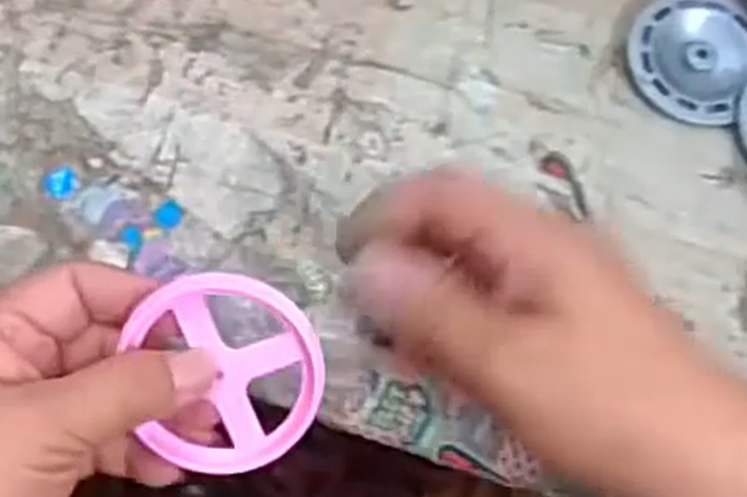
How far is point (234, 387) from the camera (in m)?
0.313
